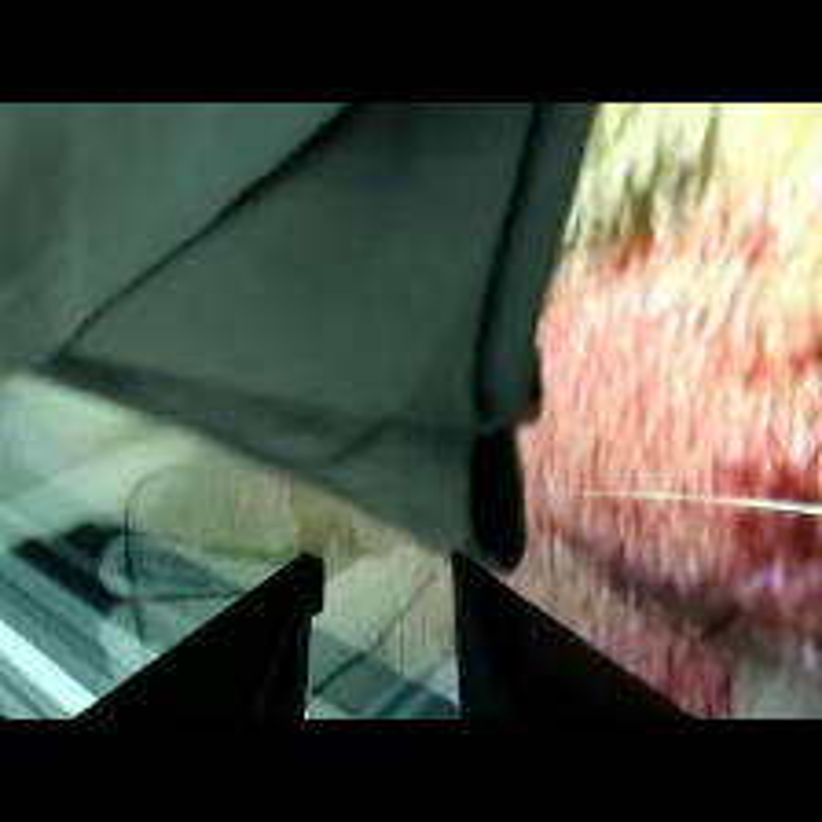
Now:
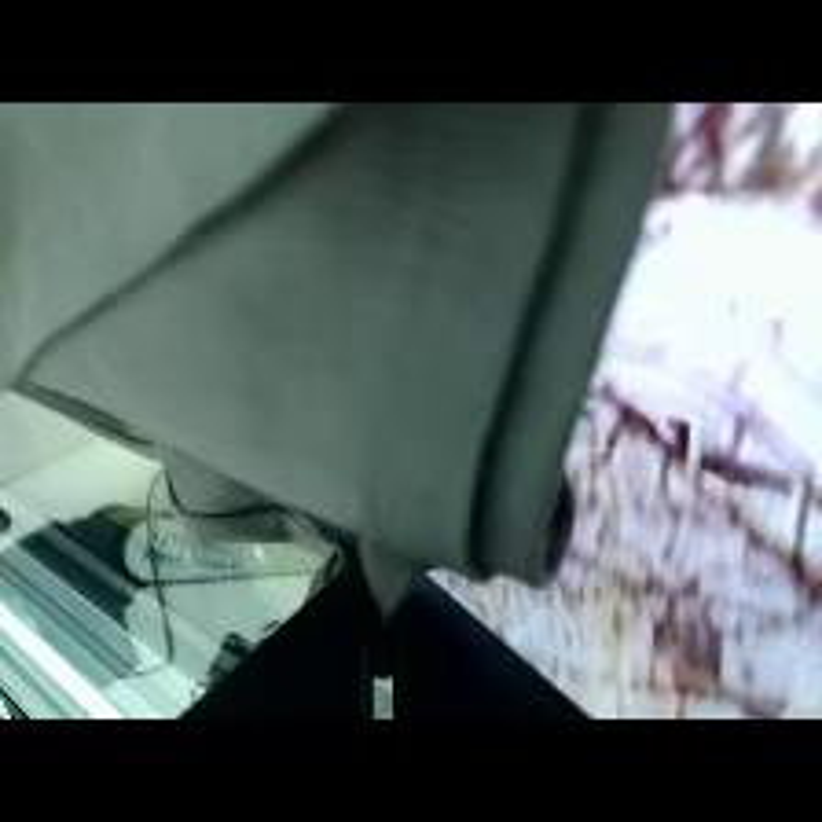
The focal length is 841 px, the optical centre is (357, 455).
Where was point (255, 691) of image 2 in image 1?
on the gripper
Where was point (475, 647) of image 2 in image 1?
on the gripper
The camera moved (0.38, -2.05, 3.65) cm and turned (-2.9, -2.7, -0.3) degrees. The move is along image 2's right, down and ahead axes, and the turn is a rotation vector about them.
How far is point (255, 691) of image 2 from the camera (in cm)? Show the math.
In image 1: it moves with the camera, so can't triangulate
Depth ≈ 10.6 cm
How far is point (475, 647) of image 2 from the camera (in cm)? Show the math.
In image 1: it moves with the camera, so can't triangulate
Depth ≈ 12.1 cm
